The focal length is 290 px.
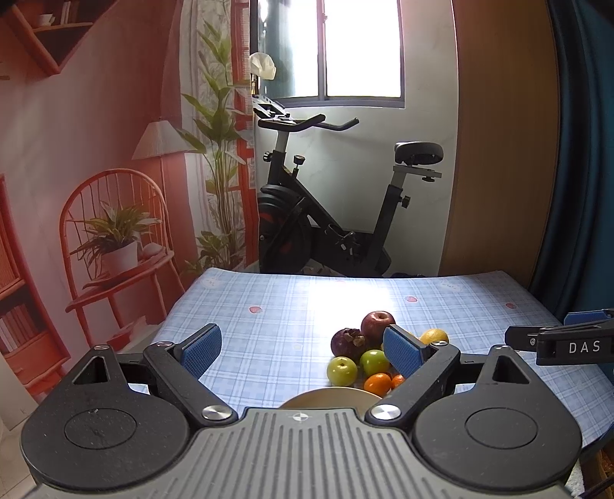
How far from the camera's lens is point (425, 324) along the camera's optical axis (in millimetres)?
538

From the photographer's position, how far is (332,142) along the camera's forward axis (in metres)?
1.444

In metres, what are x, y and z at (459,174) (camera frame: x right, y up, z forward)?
(0.446, 0.242, 0.690)

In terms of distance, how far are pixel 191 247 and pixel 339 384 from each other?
86.0 cm

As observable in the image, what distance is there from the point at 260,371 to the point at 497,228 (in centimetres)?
73.5

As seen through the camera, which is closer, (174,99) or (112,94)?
(112,94)

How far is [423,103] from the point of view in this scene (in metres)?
1.155

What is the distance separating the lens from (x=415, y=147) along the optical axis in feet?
2.954

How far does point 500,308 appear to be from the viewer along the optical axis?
1.826ft

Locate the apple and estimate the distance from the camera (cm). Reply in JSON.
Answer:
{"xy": [377, 323], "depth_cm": 47.0}

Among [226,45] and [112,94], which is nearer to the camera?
[112,94]

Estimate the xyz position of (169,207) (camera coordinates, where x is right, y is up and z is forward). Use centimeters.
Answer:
(-46.5, 18.8, 93.5)

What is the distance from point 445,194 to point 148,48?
1.410m

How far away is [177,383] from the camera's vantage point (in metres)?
0.071

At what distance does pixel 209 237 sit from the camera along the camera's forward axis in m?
1.133

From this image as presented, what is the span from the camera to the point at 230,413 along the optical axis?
60 millimetres

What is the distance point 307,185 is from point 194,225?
0.763 metres

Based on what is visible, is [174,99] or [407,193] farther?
[407,193]
